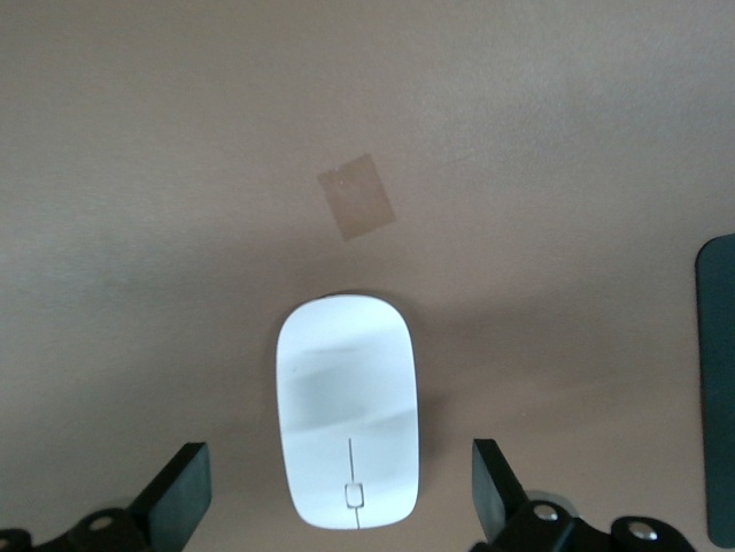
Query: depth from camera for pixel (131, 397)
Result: Approximately 202 mm
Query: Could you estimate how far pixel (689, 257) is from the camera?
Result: Approximately 195 mm
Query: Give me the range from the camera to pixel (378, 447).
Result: Approximately 194 mm
